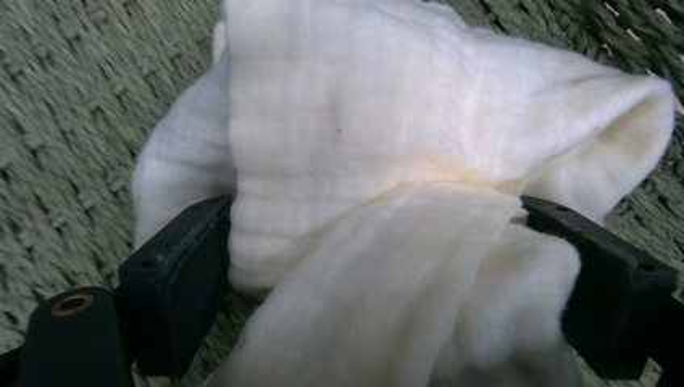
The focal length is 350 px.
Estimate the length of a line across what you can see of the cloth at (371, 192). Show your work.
Physical span ≈ 12.3 cm
Opposite edges: (134, 192), (626, 192)
Apparent span = 626 − 134 = 492 px
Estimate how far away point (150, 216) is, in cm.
8.9
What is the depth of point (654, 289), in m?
0.062
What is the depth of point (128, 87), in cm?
11.7
